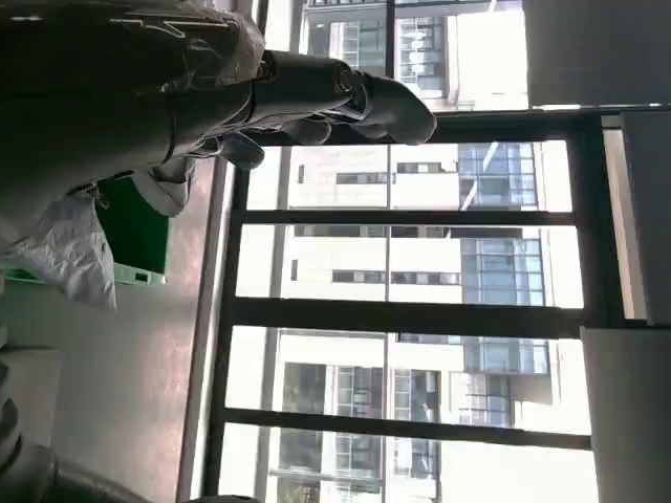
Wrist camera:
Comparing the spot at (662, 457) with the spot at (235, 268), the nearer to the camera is the spot at (662, 457).
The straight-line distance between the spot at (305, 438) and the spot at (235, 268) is 1.1m.
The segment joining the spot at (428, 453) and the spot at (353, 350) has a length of 0.7m.
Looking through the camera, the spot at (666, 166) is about 2.3m away.
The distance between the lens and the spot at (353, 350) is 2.6m.
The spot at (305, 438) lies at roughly 2.5m from the camera.
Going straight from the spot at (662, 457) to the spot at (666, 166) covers 1.4m.
